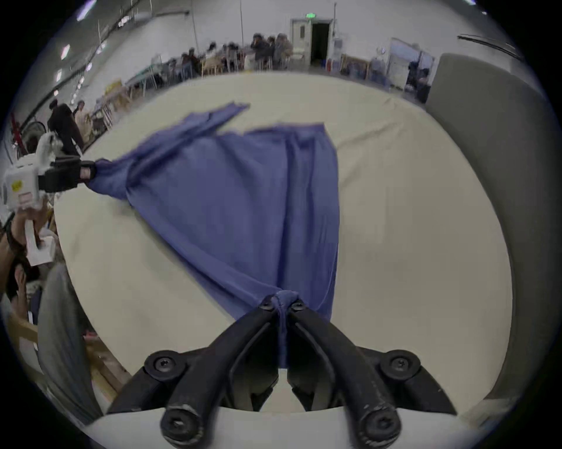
The actual distance between point [235, 96] and point [399, 114] is close to 568mm.
The range offset of point [281, 95] beyond point [371, 132] is 108mm.
Point [378, 141] is at a depth of 280mm.
Of point [399, 114] and point [323, 120], the lower depth value goes to point [323, 120].
Point [329, 108] appears at a camera distance of 351mm.
From where the picture was taken, point [235, 96] is about 411mm away.
The segment joining point [371, 132] and point [281, 95] has a length of 292mm.
